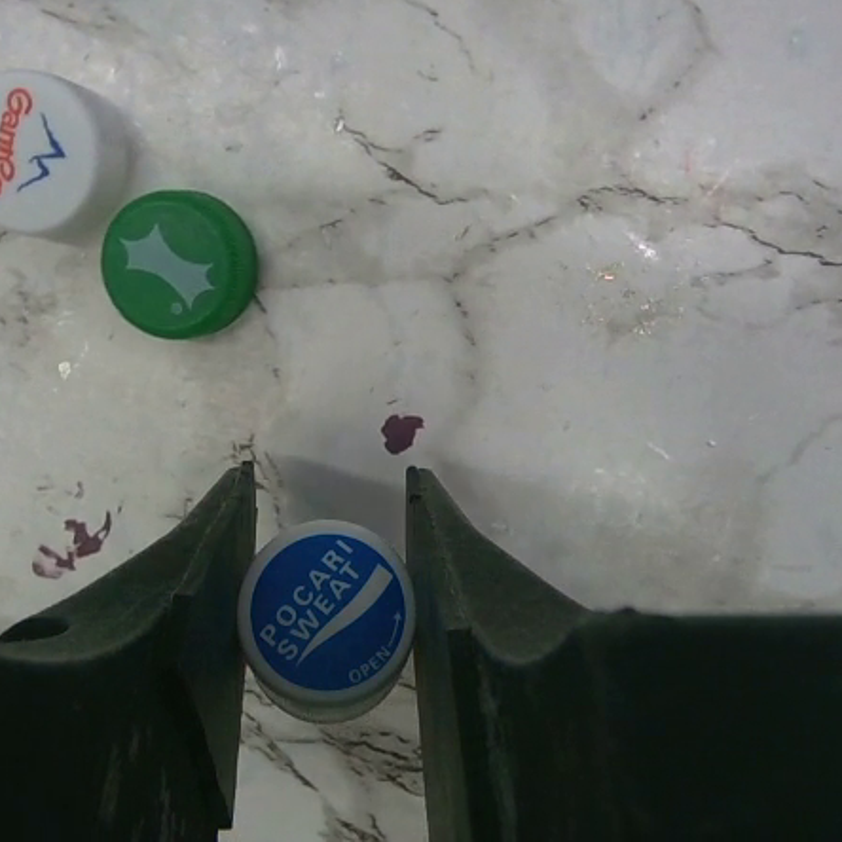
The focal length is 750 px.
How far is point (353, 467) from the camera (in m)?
0.161
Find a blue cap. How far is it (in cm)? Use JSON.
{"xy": [325, 619], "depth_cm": 11.2}
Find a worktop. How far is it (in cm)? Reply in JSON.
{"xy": [704, 217], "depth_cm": 14.2}
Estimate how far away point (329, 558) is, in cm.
11.5
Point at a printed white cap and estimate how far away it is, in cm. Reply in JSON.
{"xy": [31, 154], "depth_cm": 14.3}
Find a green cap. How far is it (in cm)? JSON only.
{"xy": [179, 264], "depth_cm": 14.4}
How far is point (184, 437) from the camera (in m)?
0.165
